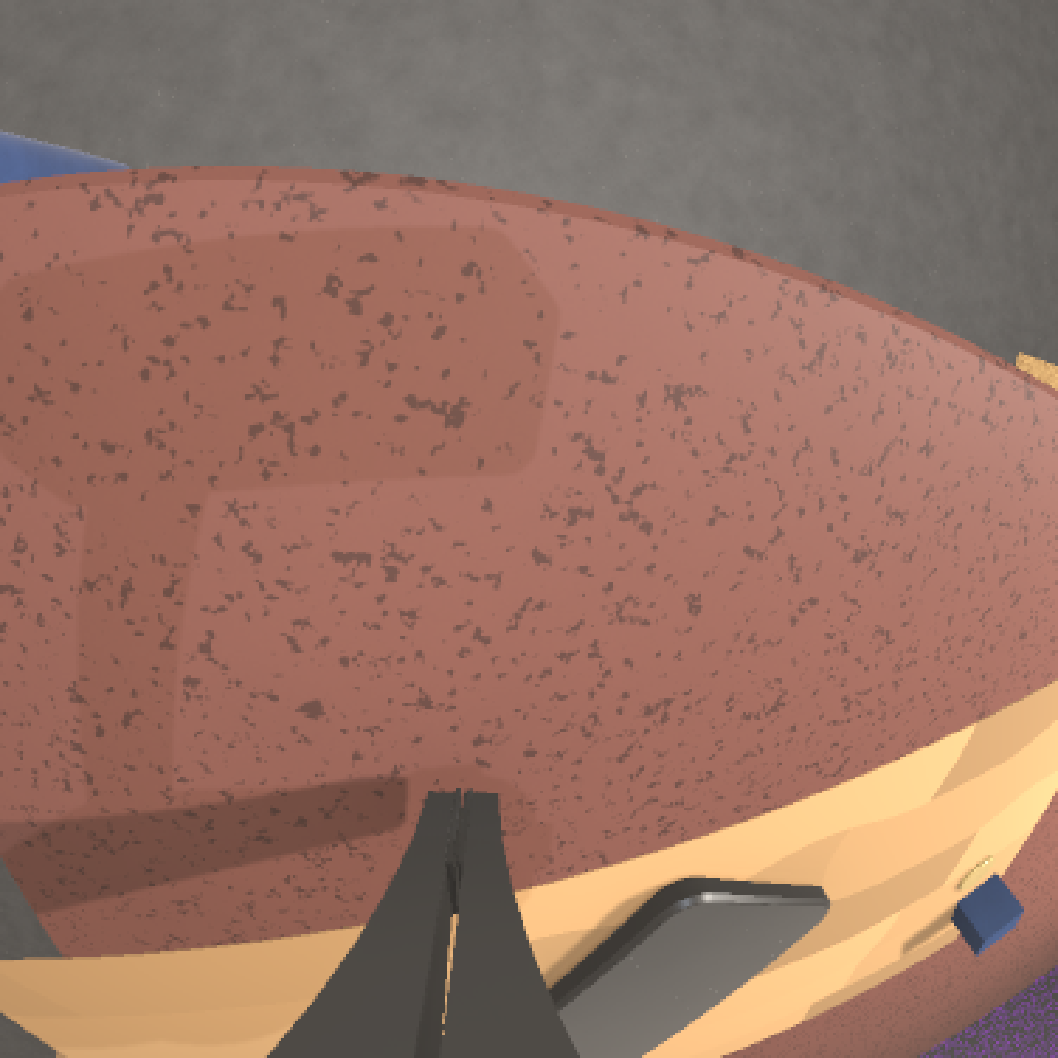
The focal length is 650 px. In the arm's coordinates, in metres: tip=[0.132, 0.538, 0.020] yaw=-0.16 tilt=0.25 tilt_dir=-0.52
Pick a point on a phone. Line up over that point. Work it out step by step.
Phone: pixel (676, 963)
Spot straight below the gripper: (458, 781)
Offset right in the image ≈ 0.054 m
Offset up in the image ≈ -0.083 m
Image right, in the arm's axes = (cos(yaw), sin(yaw)) = (cos(-0.16), sin(-0.16)) = (0.987, -0.159)
Image up, in the arm's axes = (-sin(yaw), cos(yaw)) = (0.159, 0.987)
Move = offset right × image right + offset up × image up = 0.054 × (0.987, -0.159) + (-0.083) × (0.159, 0.987) = (0.040, -0.091) m
Goal = tip + move = (0.132, 0.538) + (0.040, -0.091) = (0.172, 0.447) m
Length of the move = √(0.040² + (-0.091)²) = 0.099 m
Already lined up (within 0.02 m)? 0.099 ≥ 0.02, so no
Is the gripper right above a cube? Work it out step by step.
Cube: pixel (986, 913)
Spot straight below the gripper: (458, 781)
Offset right in the image ≈ 0.235 m
Offset up in the image ≈ -0.160 m
Image right, in the arm's axes = (cos(yaw), sin(yaw)) = (cos(-0.16), sin(-0.16)) = (0.987, -0.159)
Image up, in the arm's axes = (-sin(yaw), cos(yaw)) = (0.159, 0.987)
Move = offset right × image right + offset up × image up = 0.235 × (0.987, -0.159) + (-0.160) × (0.159, 0.987) = (0.207, -0.195) m
Goal = tip + move = (0.132, 0.538) + (0.207, -0.195) = (0.339, 0.343) m
Length of the move = √(0.207² + (-0.195)²) = 0.284 m
Lined up (within 0.02 m)? 0.284 ≥ 0.02, so no
